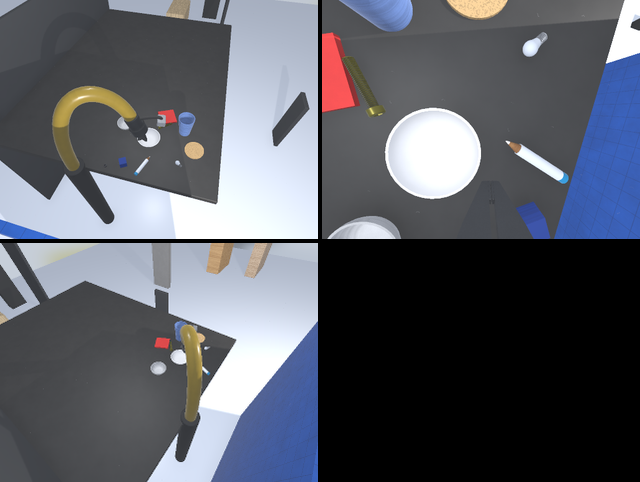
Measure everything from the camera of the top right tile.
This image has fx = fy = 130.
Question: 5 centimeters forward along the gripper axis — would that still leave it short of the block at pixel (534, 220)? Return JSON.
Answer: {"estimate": false}

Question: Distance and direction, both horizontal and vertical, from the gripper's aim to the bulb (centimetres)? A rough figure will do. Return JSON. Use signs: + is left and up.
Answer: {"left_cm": -6, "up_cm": 10}

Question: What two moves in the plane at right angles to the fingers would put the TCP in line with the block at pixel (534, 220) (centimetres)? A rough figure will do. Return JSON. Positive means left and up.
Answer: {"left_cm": -6, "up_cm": -11}

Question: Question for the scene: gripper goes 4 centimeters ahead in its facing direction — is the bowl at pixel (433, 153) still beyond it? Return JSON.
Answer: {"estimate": true}

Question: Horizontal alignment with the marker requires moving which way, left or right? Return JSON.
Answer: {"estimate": "right"}

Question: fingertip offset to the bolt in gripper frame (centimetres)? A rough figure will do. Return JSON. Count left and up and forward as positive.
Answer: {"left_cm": 15, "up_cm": 6, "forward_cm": 8}

